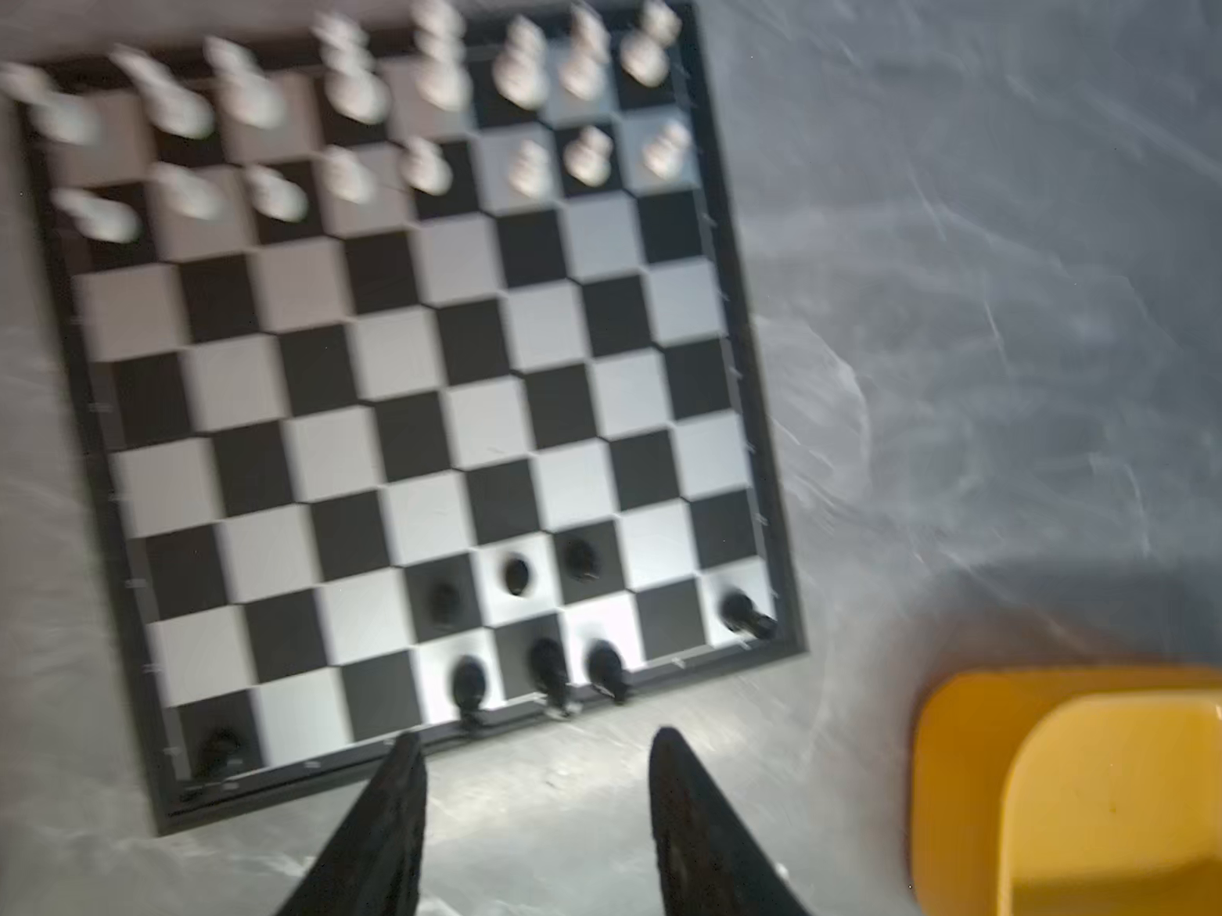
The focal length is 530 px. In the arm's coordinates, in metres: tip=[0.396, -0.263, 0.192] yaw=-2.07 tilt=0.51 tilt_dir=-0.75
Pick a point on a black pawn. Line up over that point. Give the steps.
Black pawn: pixel (738, 611)
Spot straight below the gripper: (488, 586)
Offset right in the picture ~ 0.124 m
Offset up in the picture ~ -0.014 m
Picture right, in the arm's axes = (cos(yaw), sin(yaw)) = (cos(-2.07), sin(-2.07)) = (-0.479, -0.878)
Picture up, in the arm's axes = (-sin(yaw), cos(yaw)) = (0.878, -0.479)
Move = offset right * picture right + offset up * picture up = 0.124 * (-0.479, -0.878) + (-0.014) * (0.878, -0.479) = (-0.072, -0.102) m
New position = tip + move = (0.396, -0.263) + (-0.072, -0.102) = (0.324, -0.365) m
Length of the move = sqrt((-0.072)**2 + (-0.102)**2) = 0.125 m
Lined up to begin with (within 0.02 m)? 0.125 >= 0.02, so no
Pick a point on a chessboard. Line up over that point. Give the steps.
Chessboard: pixel (420, 418)
Spot straight below the gripper: (488, 586)
Offset right in the picture ~ -0.032 m
Offset up in the picture ~ 0.074 m
Picture right, in the arm's axes = (cos(yaw), sin(yaw)) = (cos(-2.07), sin(-2.07)) = (-0.479, -0.878)
Picture up, in the arm's axes = (-sin(yaw), cos(yaw)) = (0.878, -0.479)
Move = offset right * picture right + offset up * picture up = -0.032 * (-0.479, -0.878) + 0.074 * (0.878, -0.479) = (0.080, -0.007) m
New position = tip + move = (0.396, -0.263) + (0.080, -0.007) = (0.476, -0.270) m
Length of the move = sqrt(0.080**2 + (-0.007)**2) = 0.080 m
Lined up to begin with (within 0.02 m)? 0.080 >= 0.02, so no
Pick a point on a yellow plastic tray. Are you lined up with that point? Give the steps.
Yellow plastic tray: pixel (1114, 806)
Spot straight below the gripper: (488, 586)
Offset right in the picture ~ 0.377 m
Offset up in the picture ~ -0.138 m
Picture right, in the arm's axes = (cos(yaw), sin(yaw)) = (cos(-2.07), sin(-2.07)) = (-0.479, -0.878)
Picture up, in the arm's axes = (-sin(yaw), cos(yaw)) = (0.878, -0.479)
Move = offset right * picture right + offset up * picture up = 0.377 * (-0.479, -0.878) + (-0.138) * (0.878, -0.479) = (-0.302, -0.265) m
New position = tip + move = (0.396, -0.263) + (-0.302, -0.265) = (0.094, -0.528) m
Length of the move = sqrt((-0.302)**2 + (-0.265)**2) = 0.402 m
Lined up (within 0.02 m)? 0.402 >= 0.02, so no
